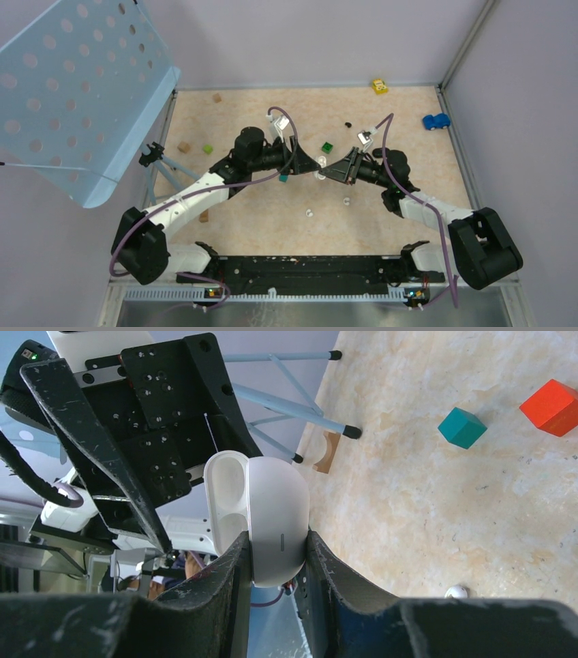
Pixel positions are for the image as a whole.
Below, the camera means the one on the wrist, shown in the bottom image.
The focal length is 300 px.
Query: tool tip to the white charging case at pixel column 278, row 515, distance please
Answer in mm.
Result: 34
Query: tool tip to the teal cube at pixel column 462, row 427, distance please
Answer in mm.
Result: 212
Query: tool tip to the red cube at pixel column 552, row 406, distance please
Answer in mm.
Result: 203
